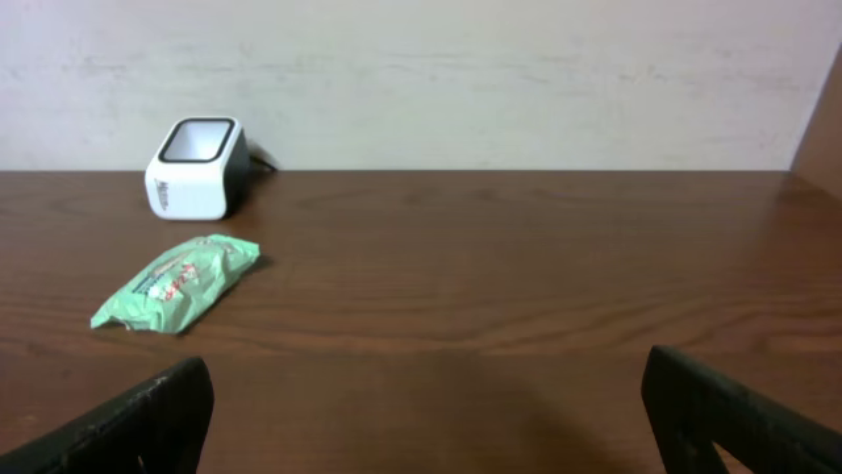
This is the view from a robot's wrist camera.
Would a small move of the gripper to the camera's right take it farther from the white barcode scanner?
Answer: yes
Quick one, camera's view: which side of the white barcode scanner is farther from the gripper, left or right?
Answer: left
